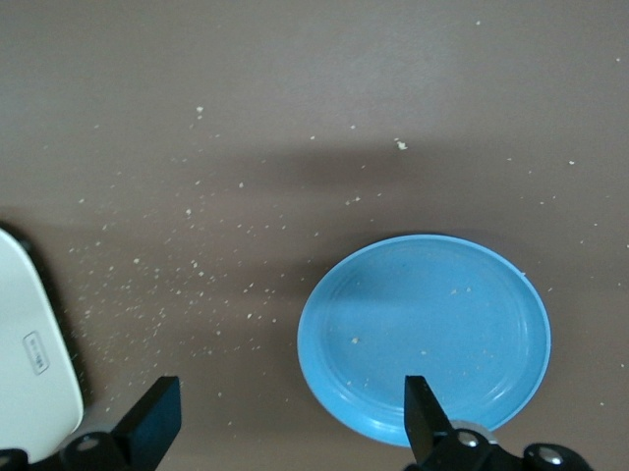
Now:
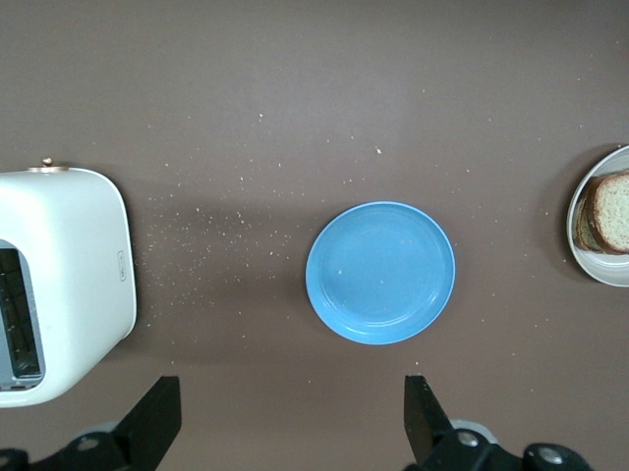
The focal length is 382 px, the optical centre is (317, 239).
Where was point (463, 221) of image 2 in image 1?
[563, 249]
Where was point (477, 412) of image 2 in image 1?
out of view
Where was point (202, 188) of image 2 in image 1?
[137, 230]
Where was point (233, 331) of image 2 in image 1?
[215, 416]
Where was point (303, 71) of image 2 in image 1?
[256, 23]
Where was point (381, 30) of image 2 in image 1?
out of view
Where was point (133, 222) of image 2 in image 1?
[58, 282]
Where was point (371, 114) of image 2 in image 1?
[382, 82]
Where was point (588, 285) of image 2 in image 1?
out of view
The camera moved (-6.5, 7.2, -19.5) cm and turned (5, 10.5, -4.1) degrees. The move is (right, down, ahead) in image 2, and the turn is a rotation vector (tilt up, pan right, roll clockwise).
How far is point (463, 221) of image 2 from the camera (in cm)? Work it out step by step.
Match in image 1: (563, 249)
Lens distortion: small
Without the rotation = (563, 249) rotated by (-5, -10.5, 4.1) degrees = (473, 294)
Shift in y = 294 − 221 = 73 px
Pixels from centre = 294 − 239 = 55 px
Depth = (focal length × move down − pixels from centre × move ahead) ÷ shift = (382 × 7.2 − 55 × (-19.5)) ÷ 73 = (2750.4 − (-1072.5)) ÷ 73 = 3822.9 ÷ 73 = 52.4 cm
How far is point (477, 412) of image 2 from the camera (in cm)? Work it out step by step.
Match in image 1: out of view, so can't triangulate
Depth by eye ≈ 58.3 cm
